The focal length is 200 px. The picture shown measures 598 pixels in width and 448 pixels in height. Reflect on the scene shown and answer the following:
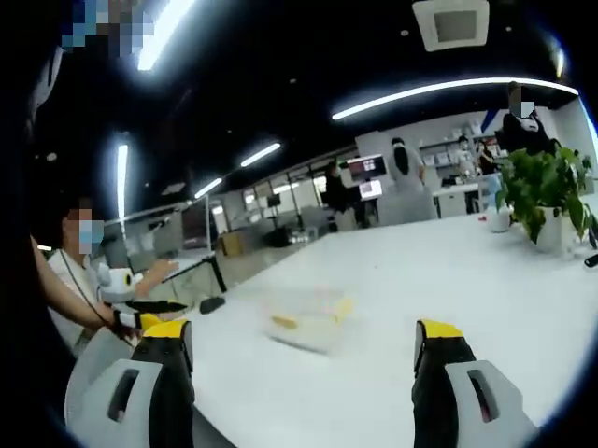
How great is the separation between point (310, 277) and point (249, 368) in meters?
0.413

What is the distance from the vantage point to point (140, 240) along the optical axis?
3.390m

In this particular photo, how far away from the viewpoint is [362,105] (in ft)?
10.969

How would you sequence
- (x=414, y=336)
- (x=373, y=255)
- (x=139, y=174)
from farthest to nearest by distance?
(x=139, y=174)
(x=373, y=255)
(x=414, y=336)

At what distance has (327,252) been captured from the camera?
931 millimetres

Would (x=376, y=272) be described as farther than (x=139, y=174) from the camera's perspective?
No

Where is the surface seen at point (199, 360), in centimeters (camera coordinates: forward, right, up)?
(30.6, -21.5, -27.3)

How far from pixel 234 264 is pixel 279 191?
7.419 ft

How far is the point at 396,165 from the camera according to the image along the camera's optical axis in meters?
2.384

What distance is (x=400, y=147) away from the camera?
2296 mm

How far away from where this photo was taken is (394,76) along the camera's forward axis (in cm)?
235.9

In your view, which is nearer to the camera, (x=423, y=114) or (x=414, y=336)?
(x=414, y=336)

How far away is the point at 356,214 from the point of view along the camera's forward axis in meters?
3.712

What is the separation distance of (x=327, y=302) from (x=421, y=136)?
19.169 feet

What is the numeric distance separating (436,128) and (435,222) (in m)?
5.355

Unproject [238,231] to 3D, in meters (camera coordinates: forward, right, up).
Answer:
(4.827, -1.607, -0.043)

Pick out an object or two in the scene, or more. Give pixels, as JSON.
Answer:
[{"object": "container", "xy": [307, 317]}]

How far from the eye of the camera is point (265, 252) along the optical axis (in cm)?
465.7
